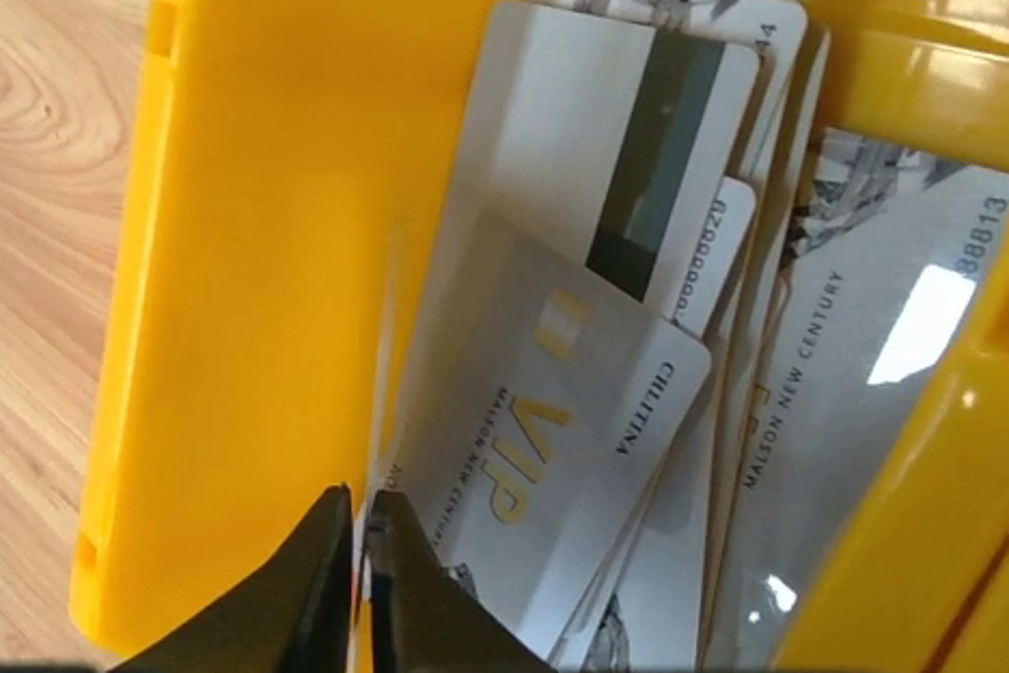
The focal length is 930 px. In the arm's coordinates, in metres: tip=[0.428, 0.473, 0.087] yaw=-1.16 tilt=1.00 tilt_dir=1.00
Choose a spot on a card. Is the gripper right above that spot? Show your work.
Card: at (568, 376)
Spot straight below the gripper: (490, 486)
Offset right in the image ~ 0.017 m
Offset up in the image ~ 0.021 m
Image right, in the arm's axes = (cos(yaw), sin(yaw)) = (cos(-1.16), sin(-1.16)) = (0.399, -0.917)
Image up, in the arm's axes = (-sin(yaw), cos(yaw)) = (0.917, 0.399)
Move = offset right * image right + offset up * image up = 0.017 * (0.399, -0.917) + 0.021 * (0.917, 0.399) = (0.026, -0.007) m
New position = tip + move = (0.428, 0.473) + (0.026, -0.007) = (0.454, 0.466) m
Length of the move = sqrt(0.026**2 + (-0.007)**2) = 0.027 m
Lined up (within 0.02 m)? 0.027 >= 0.02, so no
